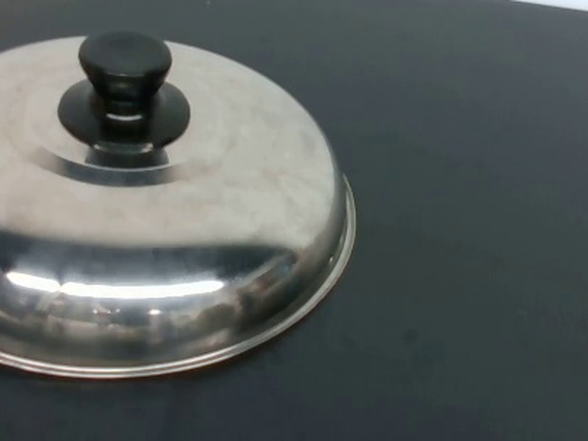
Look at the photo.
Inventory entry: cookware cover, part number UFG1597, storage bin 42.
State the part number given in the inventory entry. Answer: The part number is UFG1597.
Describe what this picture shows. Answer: A shiny domed metal lid with a black knob sits on a dark, plain surface, partly cut off by the left edge of the photo.
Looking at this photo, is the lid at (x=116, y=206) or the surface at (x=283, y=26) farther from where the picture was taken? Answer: surface at (x=283, y=26)
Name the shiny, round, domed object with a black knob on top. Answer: A pot or pan lid
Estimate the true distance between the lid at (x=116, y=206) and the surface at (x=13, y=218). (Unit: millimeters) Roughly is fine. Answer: 39
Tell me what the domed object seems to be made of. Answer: Shiny metal, with a black knob
